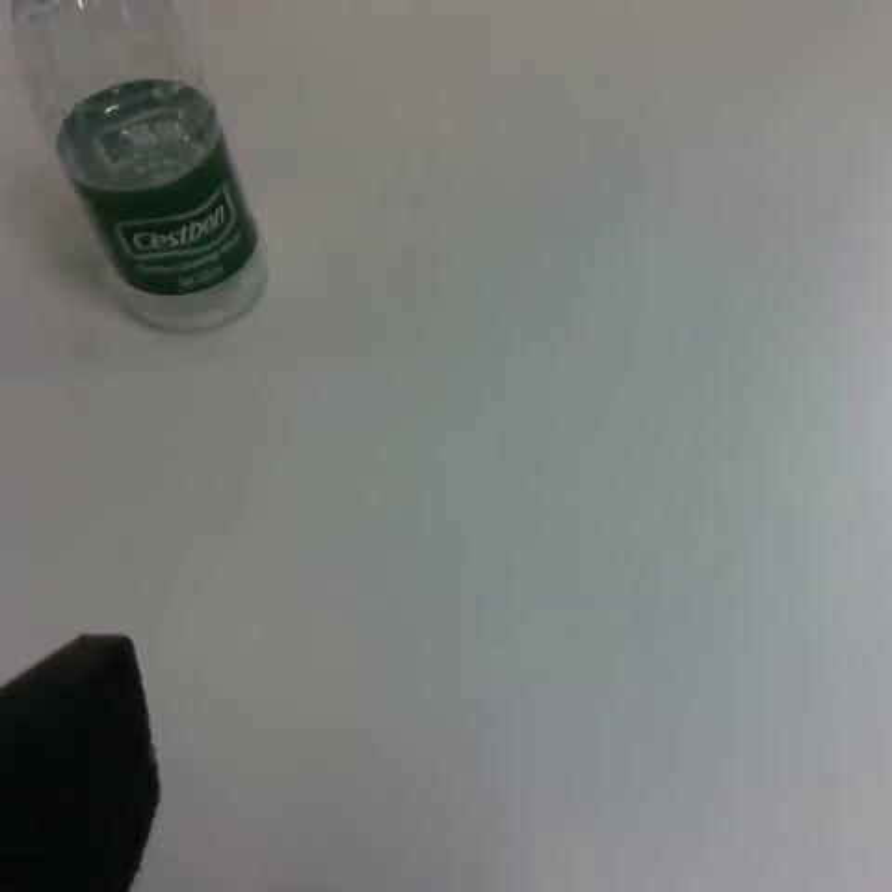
horizontal and vertical gripper correction for the bottle @ (108, 65): left 14 cm and up 5 cm
camera range to the bottle @ (108, 65): 33 cm
